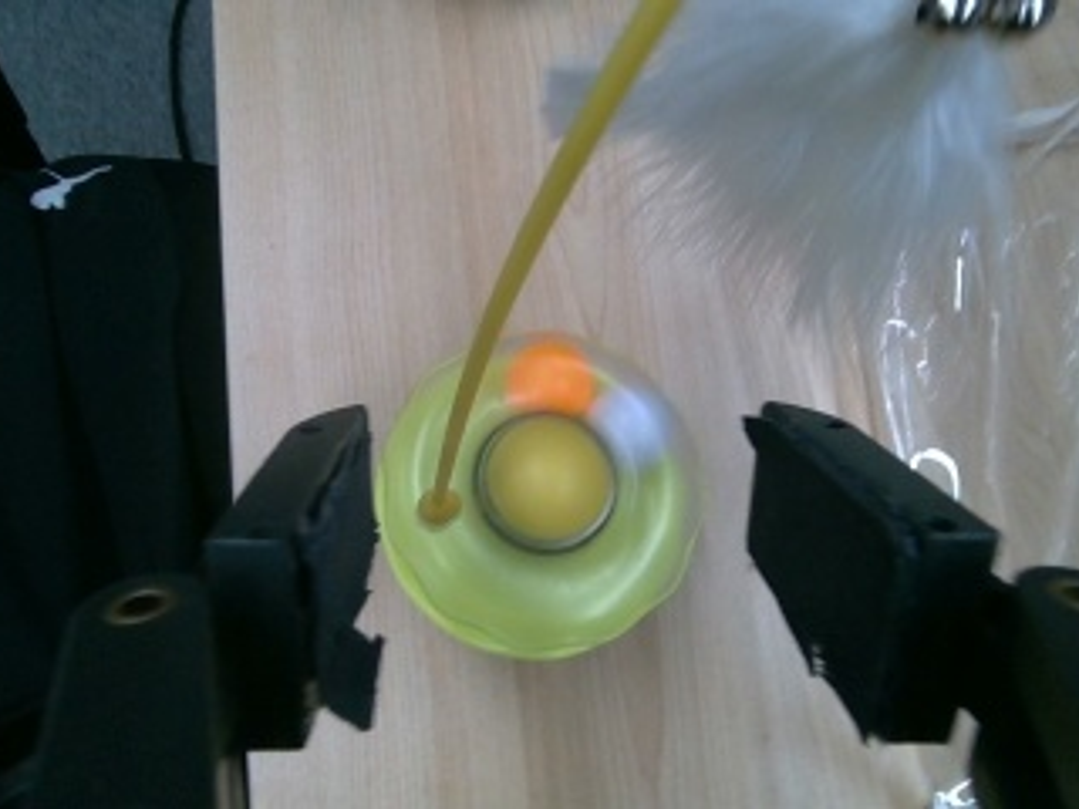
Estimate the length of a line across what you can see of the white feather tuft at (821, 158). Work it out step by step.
Real size ≈ 14.3 cm
Opposite edges: (642, 158), (1006, 158)
Size in the image = 1006 − 642 = 364 px
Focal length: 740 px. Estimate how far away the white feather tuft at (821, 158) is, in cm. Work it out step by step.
Distance = focal length × real size ÷ size in the image = 740 × 14.3 ÷ 364 = 29.1 cm
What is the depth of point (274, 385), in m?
0.24
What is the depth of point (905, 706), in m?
0.07
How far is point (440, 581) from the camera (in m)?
0.19
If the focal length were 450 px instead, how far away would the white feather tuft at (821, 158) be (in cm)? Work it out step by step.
Distance = focal length × real size ÷ size in the image = 450 × 14.3 ÷ 364 = 17.7 cm
